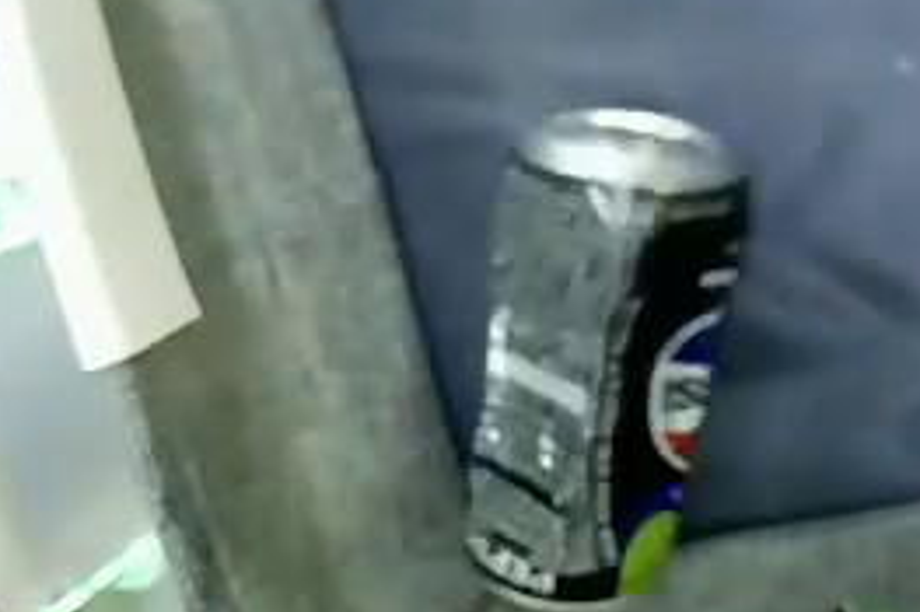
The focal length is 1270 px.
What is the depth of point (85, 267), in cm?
24.5
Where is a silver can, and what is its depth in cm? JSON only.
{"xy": [620, 222], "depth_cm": 27.4}
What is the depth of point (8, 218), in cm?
49.4
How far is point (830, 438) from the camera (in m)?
0.321
